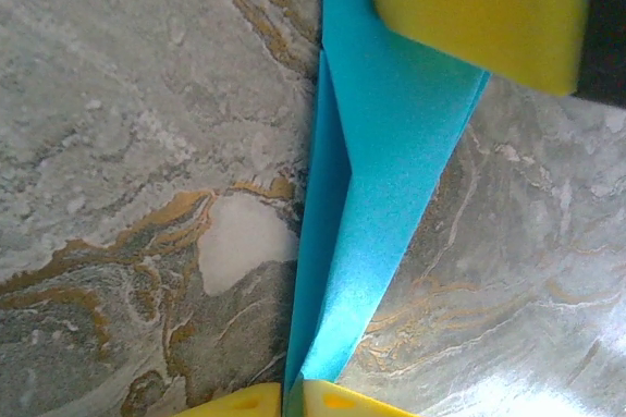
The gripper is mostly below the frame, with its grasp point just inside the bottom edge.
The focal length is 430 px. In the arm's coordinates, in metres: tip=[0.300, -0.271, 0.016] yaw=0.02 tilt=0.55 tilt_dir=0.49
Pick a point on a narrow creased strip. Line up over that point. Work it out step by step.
Narrow creased strip: pixel (387, 168)
Going straight down, the gripper lands at: (285, 401)
Gap right in the picture ≈ 0.023 m
Gap up in the picture ≈ 0.051 m
Picture right, in the arm's axes = (cos(yaw), sin(yaw)) = (cos(0.02), sin(0.02)) = (1.000, 0.020)
Picture up, in the arm's axes = (-sin(yaw), cos(yaw)) = (-0.020, 1.000)
Move = gap right × picture right + gap up × picture up = 0.023 × (1.000, 0.020) + 0.051 × (-0.020, 1.000) = (0.022, 0.051) m
New position = tip + move = (0.300, -0.271) + (0.022, 0.051) = (0.322, -0.220) m
Distance to move = √(0.022² + 0.051²) = 0.056 m
Lined up already (within 0.02 m)? 0.056 ≥ 0.02, so no
